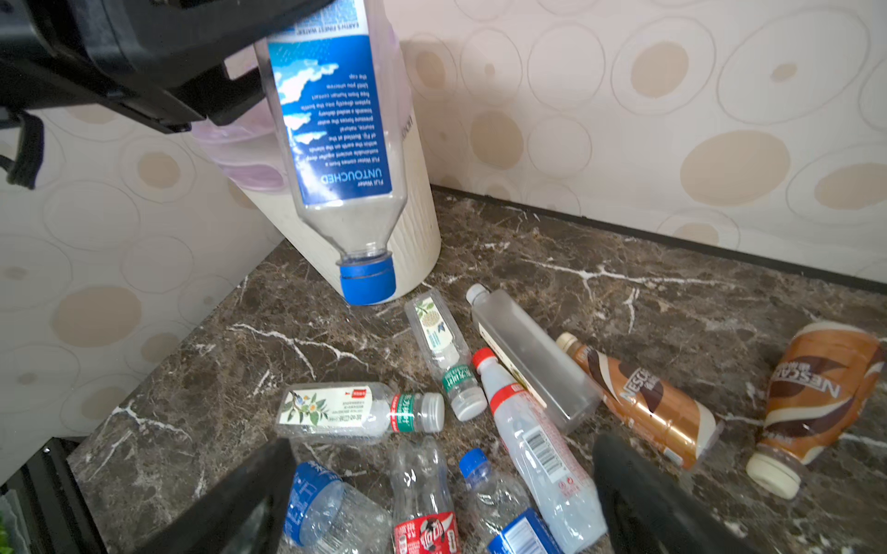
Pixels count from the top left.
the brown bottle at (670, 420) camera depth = 289 mm
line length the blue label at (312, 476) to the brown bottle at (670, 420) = 365 mm
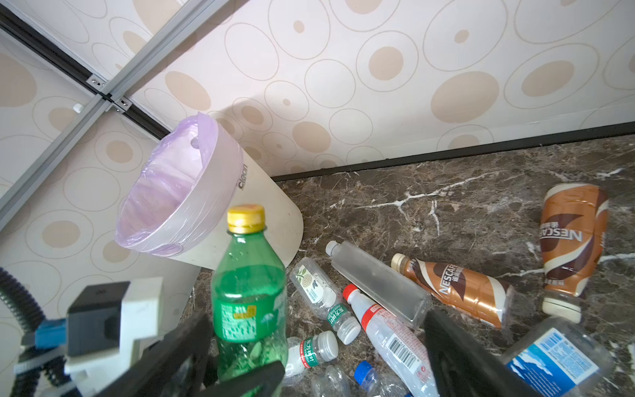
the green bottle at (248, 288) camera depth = 168 mm
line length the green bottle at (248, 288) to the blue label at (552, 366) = 333 mm
